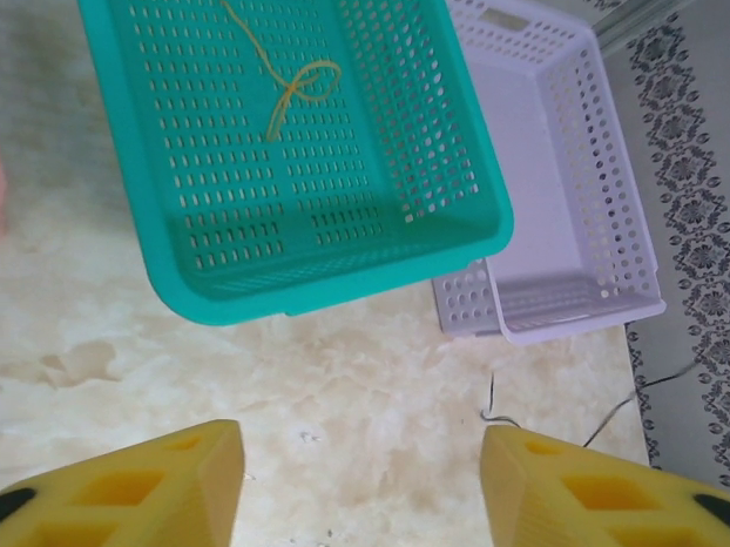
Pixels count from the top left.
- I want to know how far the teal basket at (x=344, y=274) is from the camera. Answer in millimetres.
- About 271 millimetres
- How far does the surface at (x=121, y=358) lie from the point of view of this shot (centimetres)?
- About 29.1 centimetres
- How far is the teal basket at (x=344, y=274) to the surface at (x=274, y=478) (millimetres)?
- About 162 millimetres
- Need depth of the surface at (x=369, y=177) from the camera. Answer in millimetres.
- About 418 millimetres
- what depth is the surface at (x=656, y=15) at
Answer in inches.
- About 25.1 inches
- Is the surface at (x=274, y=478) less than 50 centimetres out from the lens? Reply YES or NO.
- YES
